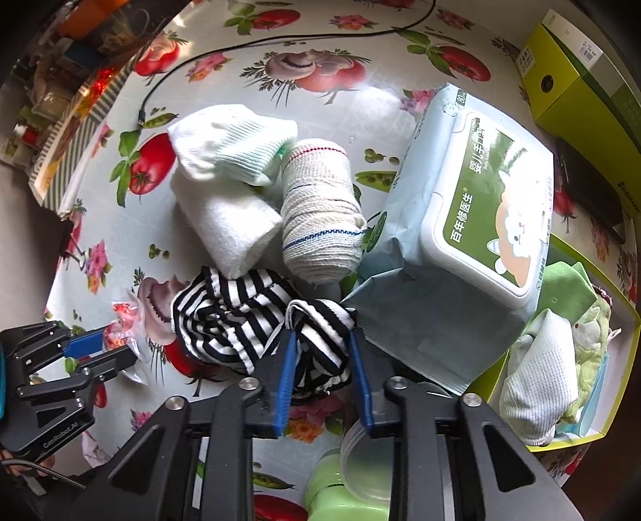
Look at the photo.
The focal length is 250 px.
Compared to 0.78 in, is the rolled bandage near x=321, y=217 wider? yes
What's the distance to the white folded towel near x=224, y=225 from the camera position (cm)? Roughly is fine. 13 cm
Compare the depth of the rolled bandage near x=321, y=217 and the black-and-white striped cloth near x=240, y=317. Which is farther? the black-and-white striped cloth
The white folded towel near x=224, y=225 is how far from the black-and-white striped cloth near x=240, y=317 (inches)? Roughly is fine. 2 in
